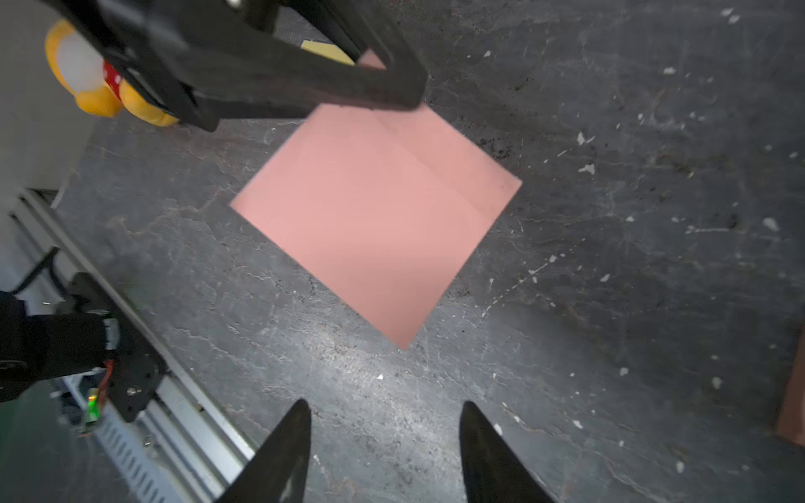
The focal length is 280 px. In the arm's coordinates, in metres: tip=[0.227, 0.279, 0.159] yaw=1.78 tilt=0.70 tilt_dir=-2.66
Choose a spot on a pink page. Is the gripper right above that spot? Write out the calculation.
Pink page: at (378, 218)
Spot straight below the gripper: (428, 353)
Offset right in the picture ~ -0.003 m
Offset up in the picture ~ 0.063 m
Picture right, in the arm's axes = (cos(yaw), sin(yaw)) = (cos(1.78), sin(1.78)) = (-0.208, 0.978)
Picture up, in the arm's axes = (-sin(yaw), cos(yaw)) = (-0.978, -0.208)
Move = offset right * picture right + offset up * picture up = -0.003 * (-0.208, 0.978) + 0.063 * (-0.978, -0.208) = (-0.061, -0.016) m
Goal = tip + move = (0.227, 0.279) + (-0.061, -0.016) = (0.166, 0.263) m
Distance to move = sqrt((-0.061)**2 + (-0.016)**2) = 0.063 m
Lined up (within 0.02 m)? 0.063 >= 0.02, so no
